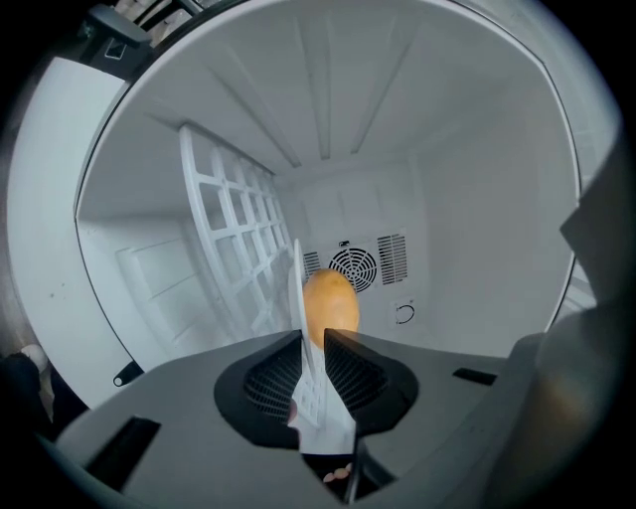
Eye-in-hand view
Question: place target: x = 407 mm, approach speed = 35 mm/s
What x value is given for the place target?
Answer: 407 mm

Question: Ranking pixel column 356, row 152 and pixel column 368, row 275 by distance from the camera, which comes out farther? Reply in plain English.
Answer: Comparing pixel column 356, row 152 with pixel column 368, row 275, the object at greater depth is pixel column 368, row 275.

Question: Find the depth of the round fan vent @ column 354, row 265. Reply in plain English.
Answer: The distance from the camera to the round fan vent @ column 354, row 265 is 24.6 centimeters.

Question: Does the camera see pixel column 449, row 274 from a shorter distance than pixel column 233, row 226?
Answer: no

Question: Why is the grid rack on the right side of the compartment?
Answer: The grid rack is actually on the left side.

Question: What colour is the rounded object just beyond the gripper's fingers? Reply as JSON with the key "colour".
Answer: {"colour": "orange"}

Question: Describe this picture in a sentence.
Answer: A gripper holds a thin white piece next to a rounded orange object inside a white, fridge-like compartment with a white grid rack on the left and vents on the back wall.

Question: What's the depth to pixel column 350, row 216? Reply in plain English.
Answer: The photo places pixel column 350, row 216 at a depth of 22.8 centimeters.

